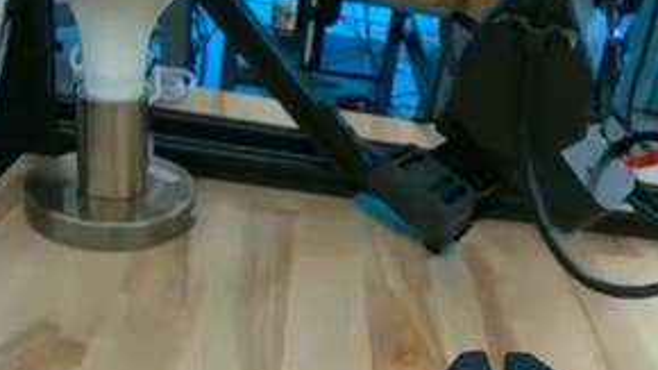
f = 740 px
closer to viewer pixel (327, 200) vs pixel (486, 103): Pixel (486, 103)
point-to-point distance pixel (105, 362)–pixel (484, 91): 21.2 centimeters
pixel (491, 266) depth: 48.4 centimeters
